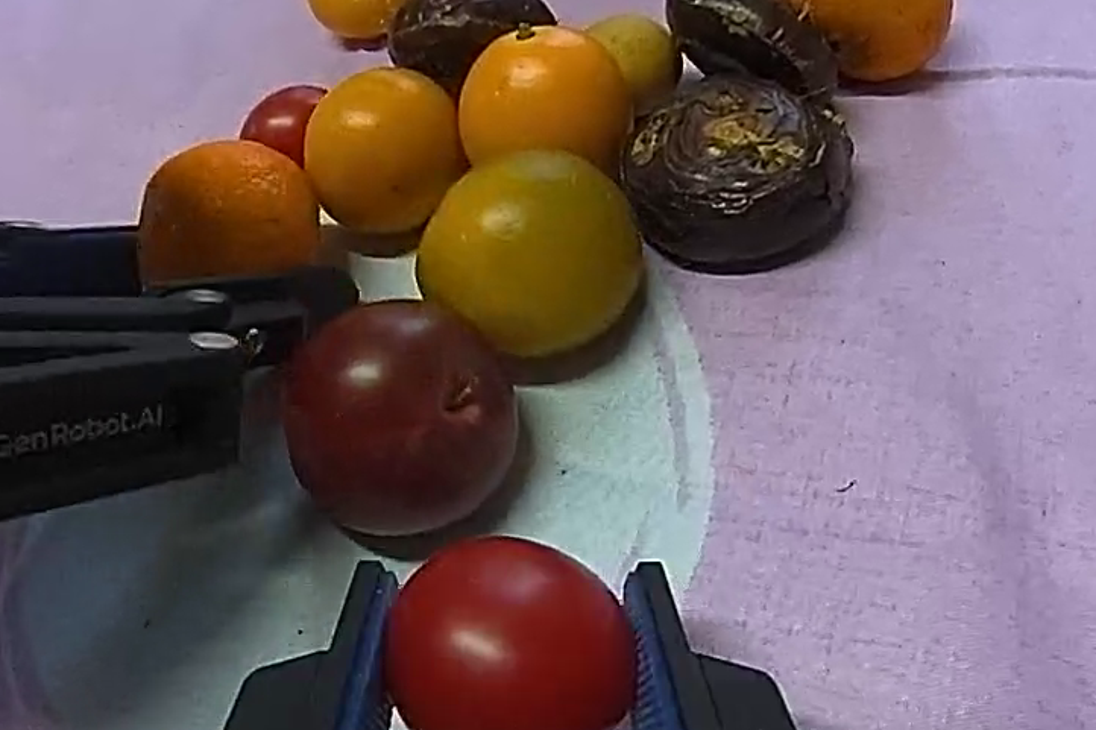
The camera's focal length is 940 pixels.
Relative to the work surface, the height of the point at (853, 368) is zero centimetres.
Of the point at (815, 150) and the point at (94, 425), the point at (815, 150) is lower.
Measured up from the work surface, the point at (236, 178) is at three centimetres.
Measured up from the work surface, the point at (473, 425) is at two centimetres.
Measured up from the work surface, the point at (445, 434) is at two centimetres.
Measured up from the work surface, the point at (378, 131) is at three centimetres.
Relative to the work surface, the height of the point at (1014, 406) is zero centimetres.
